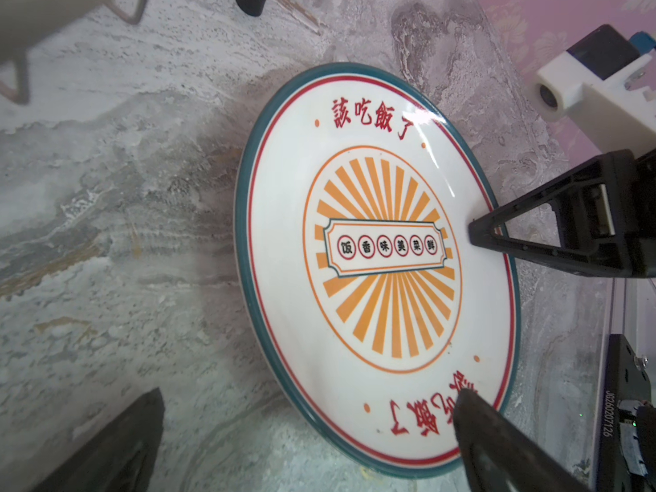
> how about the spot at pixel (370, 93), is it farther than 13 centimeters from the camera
yes
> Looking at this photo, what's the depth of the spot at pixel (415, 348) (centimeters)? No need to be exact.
17 centimeters
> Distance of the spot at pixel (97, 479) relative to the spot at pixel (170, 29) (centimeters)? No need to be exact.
16 centimeters
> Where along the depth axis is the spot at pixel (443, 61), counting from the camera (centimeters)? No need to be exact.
29 centimeters
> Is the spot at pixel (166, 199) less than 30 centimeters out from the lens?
yes
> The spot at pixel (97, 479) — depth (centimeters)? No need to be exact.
6 centimeters
